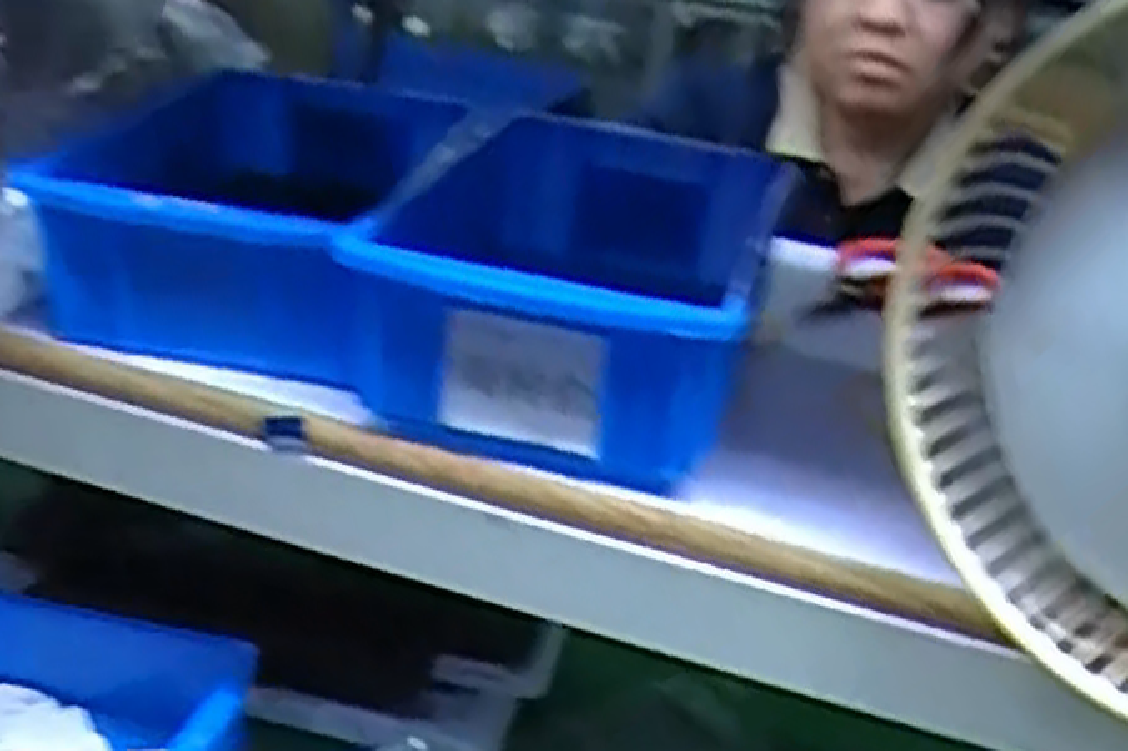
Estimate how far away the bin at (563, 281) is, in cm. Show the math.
Edges: (334, 243), (748, 336)
True size: about 15.6 cm
Size in the image = sqrt((748 - 334)^2 + (336 - 243)^2) = 424 px
Focal length: about 1310 px
Distance from the camera = focal length * true size / size in the image = 1310 * 15.6 / 424 = 48.2 cm
